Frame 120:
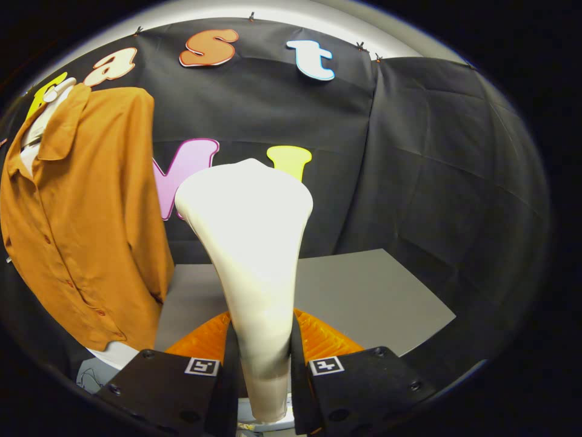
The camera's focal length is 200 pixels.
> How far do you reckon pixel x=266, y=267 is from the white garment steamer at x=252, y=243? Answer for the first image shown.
In the real scene, pixel x=266, y=267 and the white garment steamer at x=252, y=243 are separated by 17 millimeters, point to point.
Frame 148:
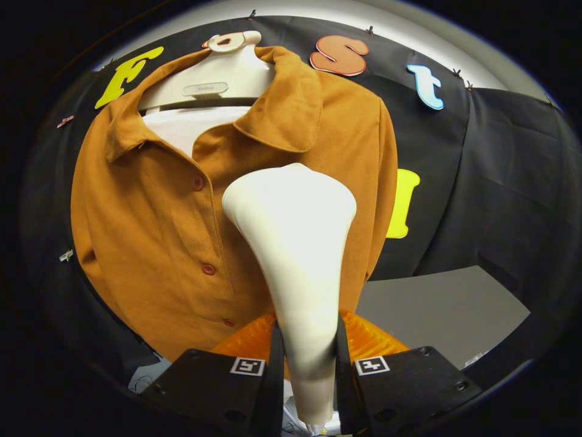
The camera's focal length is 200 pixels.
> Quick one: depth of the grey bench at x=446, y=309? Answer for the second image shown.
Seen from the camera, the grey bench at x=446, y=309 lies at a depth of 275 millimeters.
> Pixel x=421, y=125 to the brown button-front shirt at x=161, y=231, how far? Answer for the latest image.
The straight-line distance between pixel x=421, y=125 and the brown button-front shirt at x=161, y=231 is 908 millimeters.
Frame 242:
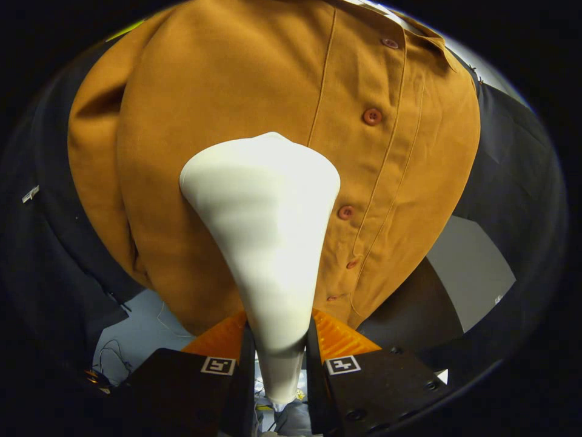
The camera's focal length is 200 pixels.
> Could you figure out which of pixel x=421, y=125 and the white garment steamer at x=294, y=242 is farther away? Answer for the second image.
Comparing how far pixel x=421, y=125 and the white garment steamer at x=294, y=242 are from the camera, the farther is pixel x=421, y=125.
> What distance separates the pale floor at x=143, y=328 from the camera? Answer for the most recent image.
The picture puts the pale floor at x=143, y=328 at a depth of 809 millimeters.
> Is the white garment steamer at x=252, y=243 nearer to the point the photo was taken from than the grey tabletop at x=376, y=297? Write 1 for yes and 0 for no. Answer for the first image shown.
1
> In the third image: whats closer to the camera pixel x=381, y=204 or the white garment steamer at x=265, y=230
Weighing pixel x=381, y=204 against the white garment steamer at x=265, y=230 for camera distance, the nearer is the white garment steamer at x=265, y=230.
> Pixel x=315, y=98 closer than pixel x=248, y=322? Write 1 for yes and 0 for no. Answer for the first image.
0
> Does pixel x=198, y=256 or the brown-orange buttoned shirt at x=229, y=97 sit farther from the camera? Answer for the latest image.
Of the pair pixel x=198, y=256 and the brown-orange buttoned shirt at x=229, y=97, the one farther out is pixel x=198, y=256.
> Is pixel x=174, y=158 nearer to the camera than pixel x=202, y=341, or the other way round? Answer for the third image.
Out of pixel x=202, y=341 and pixel x=174, y=158, closest to the camera is pixel x=202, y=341.
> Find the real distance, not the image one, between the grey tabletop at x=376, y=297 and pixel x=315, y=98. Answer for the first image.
Taking depth into account, the grey tabletop at x=376, y=297 and pixel x=315, y=98 are 792 millimeters apart.
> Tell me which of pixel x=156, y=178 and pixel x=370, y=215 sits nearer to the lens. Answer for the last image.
Between pixel x=156, y=178 and pixel x=370, y=215, the one that comes first in depth is pixel x=156, y=178.
